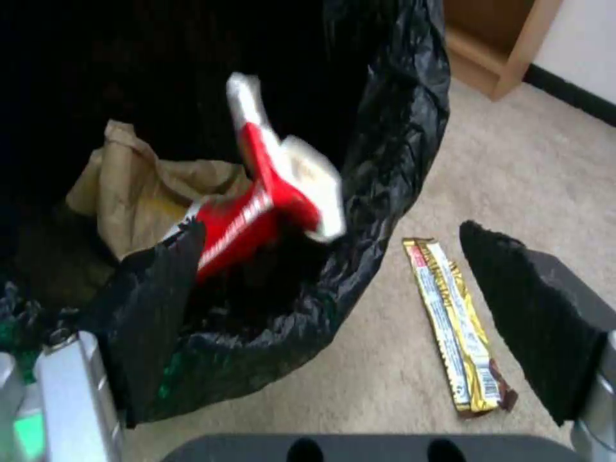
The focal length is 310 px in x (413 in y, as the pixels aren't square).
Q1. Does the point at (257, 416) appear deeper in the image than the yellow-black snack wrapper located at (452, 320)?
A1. No

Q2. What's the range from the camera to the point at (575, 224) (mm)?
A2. The distance between the lens and the point at (575, 224) is 596mm.

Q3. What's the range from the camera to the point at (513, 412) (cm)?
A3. Along the camera's viewing axis, the point at (513, 412) is 33.3cm out.

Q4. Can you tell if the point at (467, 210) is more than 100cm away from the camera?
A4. No

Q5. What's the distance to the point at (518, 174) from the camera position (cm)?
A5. The point at (518, 174) has a depth from the camera of 67.9cm.

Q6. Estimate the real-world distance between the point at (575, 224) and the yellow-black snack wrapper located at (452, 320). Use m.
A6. The Euclidean distance from the point at (575, 224) to the yellow-black snack wrapper located at (452, 320) measures 0.412m.

